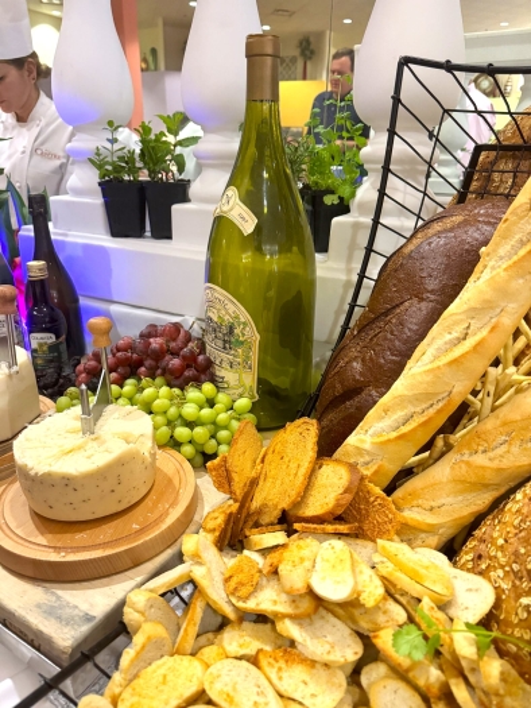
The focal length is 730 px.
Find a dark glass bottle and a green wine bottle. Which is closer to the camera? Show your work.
Dark glass bottle: pixel (55, 278), depth ≈ 117.2 cm
Green wine bottle: pixel (262, 262), depth ≈ 94.0 cm
Comparison: 94.0 < 117.2
Closer: green wine bottle
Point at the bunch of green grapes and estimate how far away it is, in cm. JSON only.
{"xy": [181, 414], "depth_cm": 87.8}
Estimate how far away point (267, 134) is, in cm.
90.6
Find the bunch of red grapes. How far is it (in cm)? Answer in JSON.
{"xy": [152, 359], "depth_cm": 95.6}
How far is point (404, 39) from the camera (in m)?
0.87
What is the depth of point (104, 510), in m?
0.74
